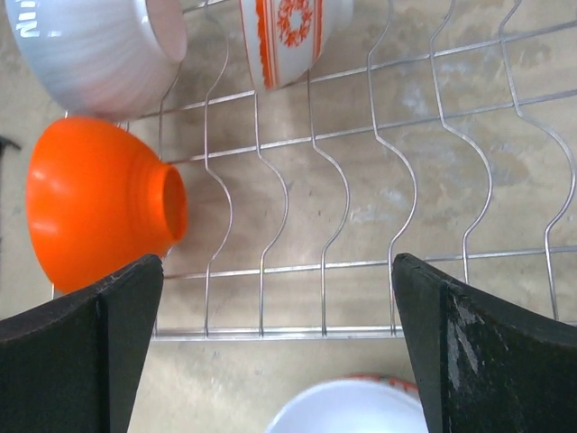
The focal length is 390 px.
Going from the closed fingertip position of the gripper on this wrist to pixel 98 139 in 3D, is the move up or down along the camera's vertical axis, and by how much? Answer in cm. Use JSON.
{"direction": "up", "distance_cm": 6.0}

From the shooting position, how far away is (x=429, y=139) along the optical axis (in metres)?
0.27

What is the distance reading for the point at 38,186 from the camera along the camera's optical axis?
190 millimetres

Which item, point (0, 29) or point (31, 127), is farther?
point (0, 29)

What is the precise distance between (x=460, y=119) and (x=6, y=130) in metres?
0.44

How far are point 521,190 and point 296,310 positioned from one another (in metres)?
0.17

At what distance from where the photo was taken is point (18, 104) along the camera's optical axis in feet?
1.36

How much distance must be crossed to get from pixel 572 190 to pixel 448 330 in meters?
0.19

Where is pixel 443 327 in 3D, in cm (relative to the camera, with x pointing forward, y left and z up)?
(10.6, -4.2, -3.0)

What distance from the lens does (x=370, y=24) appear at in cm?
30.4

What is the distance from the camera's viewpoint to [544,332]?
77 mm

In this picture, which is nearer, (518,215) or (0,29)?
(518,215)

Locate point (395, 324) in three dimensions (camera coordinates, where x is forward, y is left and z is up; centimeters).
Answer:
(25.6, -7.0, -7.1)

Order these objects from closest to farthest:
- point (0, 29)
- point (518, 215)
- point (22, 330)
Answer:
point (22, 330) → point (518, 215) → point (0, 29)

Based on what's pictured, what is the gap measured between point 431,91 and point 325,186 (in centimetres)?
10.0

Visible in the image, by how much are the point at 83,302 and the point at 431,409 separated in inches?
3.97

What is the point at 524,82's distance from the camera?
0.26m

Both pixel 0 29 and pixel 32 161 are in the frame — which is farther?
pixel 0 29

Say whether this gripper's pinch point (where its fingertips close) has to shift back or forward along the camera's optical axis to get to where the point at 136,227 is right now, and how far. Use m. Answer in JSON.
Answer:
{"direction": "forward", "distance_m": 0.059}

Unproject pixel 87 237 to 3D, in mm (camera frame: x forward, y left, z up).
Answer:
(198, 103, -11)

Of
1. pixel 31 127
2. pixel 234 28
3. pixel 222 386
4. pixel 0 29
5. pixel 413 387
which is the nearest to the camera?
pixel 413 387

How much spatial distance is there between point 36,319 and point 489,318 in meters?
0.10

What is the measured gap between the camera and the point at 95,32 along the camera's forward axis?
22.3 centimetres

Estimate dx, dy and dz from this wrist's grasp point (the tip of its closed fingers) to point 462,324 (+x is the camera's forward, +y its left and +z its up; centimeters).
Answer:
(-5.4, -4.7, -0.9)

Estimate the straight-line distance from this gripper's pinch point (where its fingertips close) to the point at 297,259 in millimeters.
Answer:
137

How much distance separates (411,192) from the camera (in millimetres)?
270

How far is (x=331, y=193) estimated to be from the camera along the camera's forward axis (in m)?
0.29
